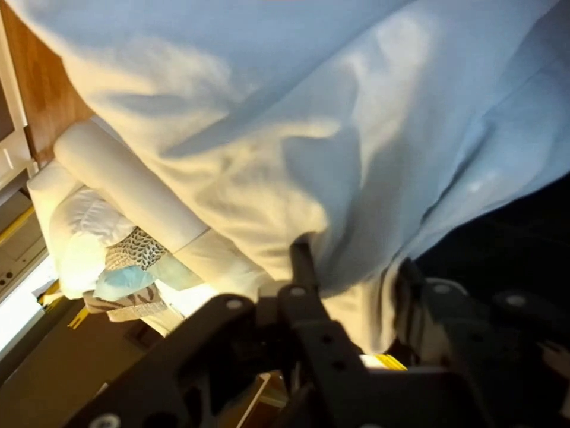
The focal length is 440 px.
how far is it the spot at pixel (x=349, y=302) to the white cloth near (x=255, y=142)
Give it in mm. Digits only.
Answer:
68
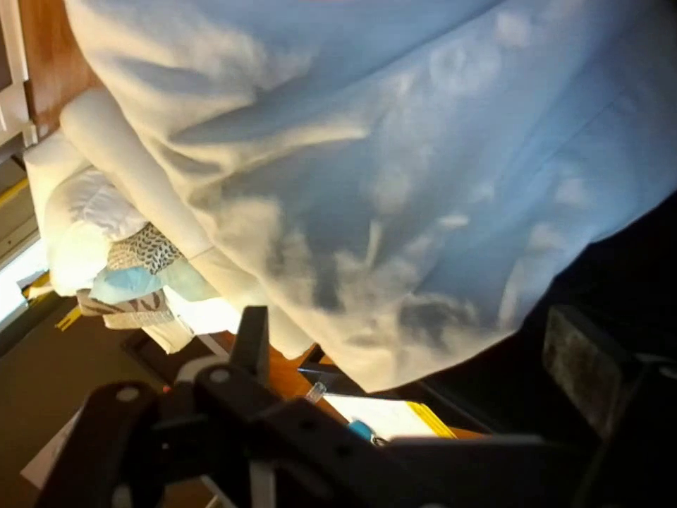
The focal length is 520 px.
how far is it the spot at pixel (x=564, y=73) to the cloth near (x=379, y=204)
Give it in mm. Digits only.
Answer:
69
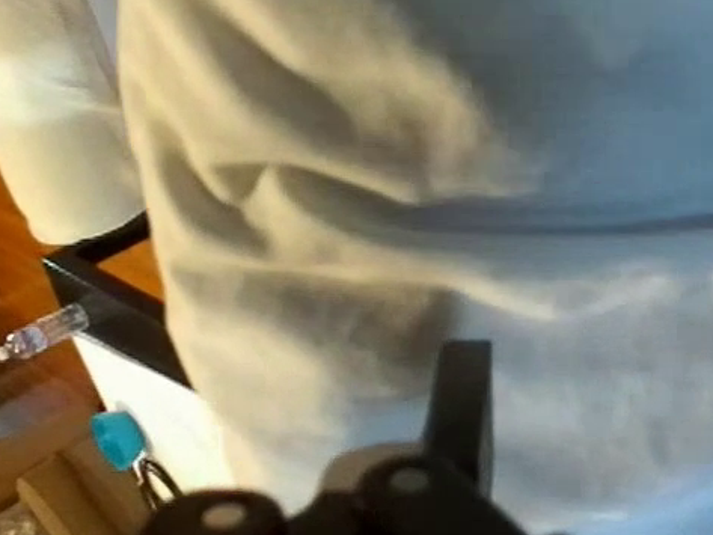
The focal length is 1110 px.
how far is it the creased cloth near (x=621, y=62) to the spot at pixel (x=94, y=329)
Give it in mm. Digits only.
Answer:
2832
